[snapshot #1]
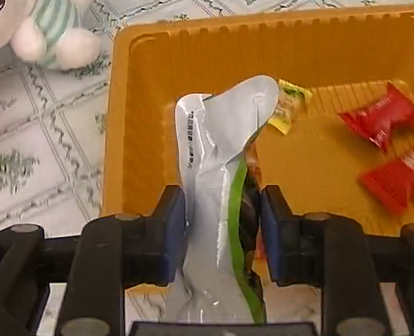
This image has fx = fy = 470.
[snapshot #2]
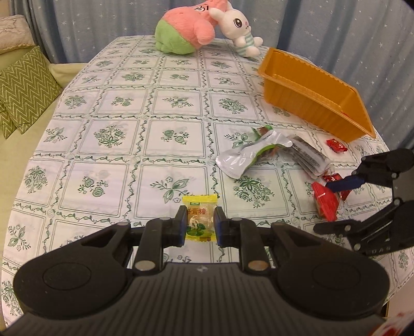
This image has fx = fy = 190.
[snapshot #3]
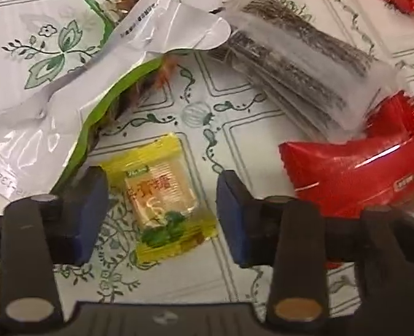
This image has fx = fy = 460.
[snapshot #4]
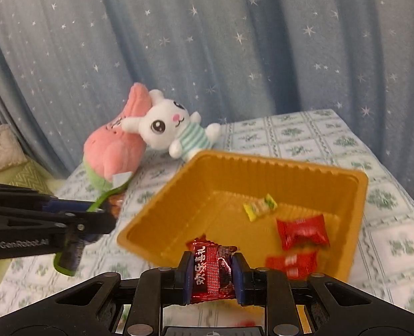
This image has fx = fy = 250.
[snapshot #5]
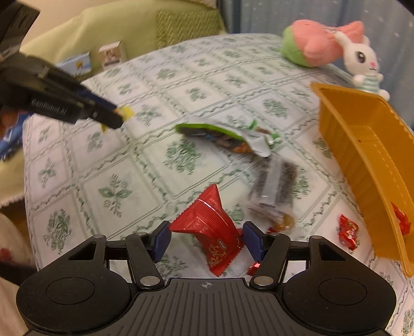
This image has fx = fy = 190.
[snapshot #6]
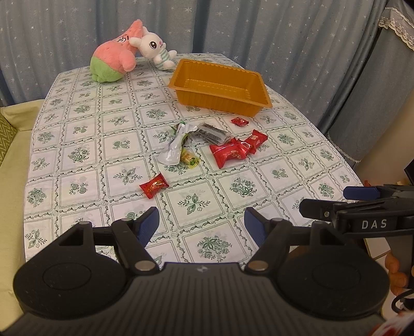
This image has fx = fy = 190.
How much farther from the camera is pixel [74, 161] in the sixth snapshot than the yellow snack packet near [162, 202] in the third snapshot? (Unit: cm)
18.2 centimetres.

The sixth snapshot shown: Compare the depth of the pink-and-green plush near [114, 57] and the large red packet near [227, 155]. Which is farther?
The pink-and-green plush.

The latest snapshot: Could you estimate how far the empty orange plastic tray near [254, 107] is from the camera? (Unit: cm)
48.8 centimetres.

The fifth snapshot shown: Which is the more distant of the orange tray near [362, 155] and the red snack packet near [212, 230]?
The orange tray.

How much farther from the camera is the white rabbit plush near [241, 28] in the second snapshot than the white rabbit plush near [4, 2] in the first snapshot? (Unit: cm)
8.4 centimetres.

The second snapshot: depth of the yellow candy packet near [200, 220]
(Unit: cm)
14.1 centimetres.

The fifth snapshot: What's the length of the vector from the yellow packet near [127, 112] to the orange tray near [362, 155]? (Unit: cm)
26.9 centimetres.

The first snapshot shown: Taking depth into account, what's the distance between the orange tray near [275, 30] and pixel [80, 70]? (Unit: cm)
19.3 centimetres.

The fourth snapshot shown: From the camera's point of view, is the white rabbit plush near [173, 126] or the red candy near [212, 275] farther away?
The white rabbit plush.

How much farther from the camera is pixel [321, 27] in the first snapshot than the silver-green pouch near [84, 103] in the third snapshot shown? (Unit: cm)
19.6 centimetres.

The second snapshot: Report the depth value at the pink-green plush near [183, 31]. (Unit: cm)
38.9 centimetres.

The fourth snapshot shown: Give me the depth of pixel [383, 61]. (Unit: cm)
51.4 centimetres.

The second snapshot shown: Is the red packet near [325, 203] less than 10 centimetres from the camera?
No.

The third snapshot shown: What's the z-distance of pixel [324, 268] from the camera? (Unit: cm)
7.9 centimetres.

